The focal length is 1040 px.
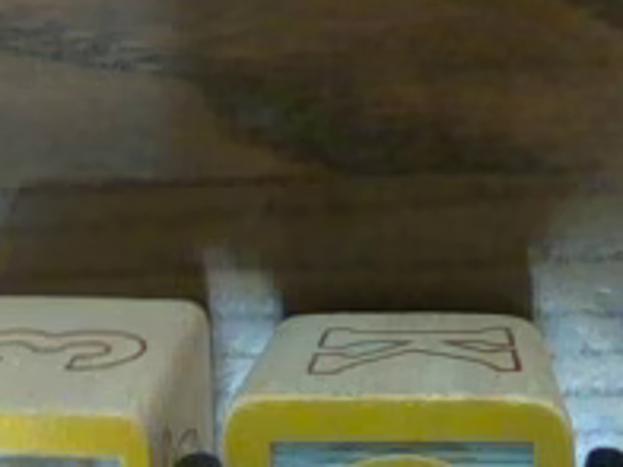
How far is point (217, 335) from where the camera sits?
0.12 meters

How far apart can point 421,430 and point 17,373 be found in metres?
0.04

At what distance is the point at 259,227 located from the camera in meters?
0.12

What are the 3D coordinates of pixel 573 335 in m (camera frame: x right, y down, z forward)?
(0.031, 0.012, 0.121)

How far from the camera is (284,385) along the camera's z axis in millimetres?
93

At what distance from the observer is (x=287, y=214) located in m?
0.12

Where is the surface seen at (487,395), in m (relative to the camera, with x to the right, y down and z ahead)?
(0.015, 0.014, 0.088)

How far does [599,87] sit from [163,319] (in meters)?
0.06

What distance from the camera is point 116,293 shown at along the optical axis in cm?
12.5

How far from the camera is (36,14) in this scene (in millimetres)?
116

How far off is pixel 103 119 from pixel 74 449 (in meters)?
0.04

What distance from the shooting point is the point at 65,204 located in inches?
4.81

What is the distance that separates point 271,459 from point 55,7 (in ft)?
0.19

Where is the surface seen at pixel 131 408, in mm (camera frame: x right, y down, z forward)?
(-16, 16, 98)

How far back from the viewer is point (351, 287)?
12.2cm

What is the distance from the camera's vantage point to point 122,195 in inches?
4.77

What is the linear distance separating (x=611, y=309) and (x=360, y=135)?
36 mm

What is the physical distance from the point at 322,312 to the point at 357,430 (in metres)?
0.04
